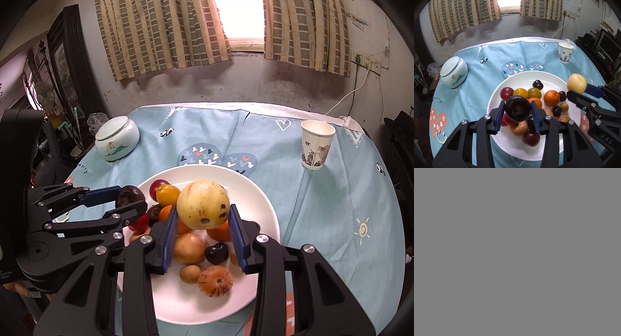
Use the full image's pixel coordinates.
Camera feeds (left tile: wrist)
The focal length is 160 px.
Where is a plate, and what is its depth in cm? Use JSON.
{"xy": [259, 196], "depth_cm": 22.4}
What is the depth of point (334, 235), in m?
0.170
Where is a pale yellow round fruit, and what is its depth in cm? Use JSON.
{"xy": [203, 204], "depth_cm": 10.0}
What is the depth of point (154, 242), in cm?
7.5
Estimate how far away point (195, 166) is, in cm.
28.6
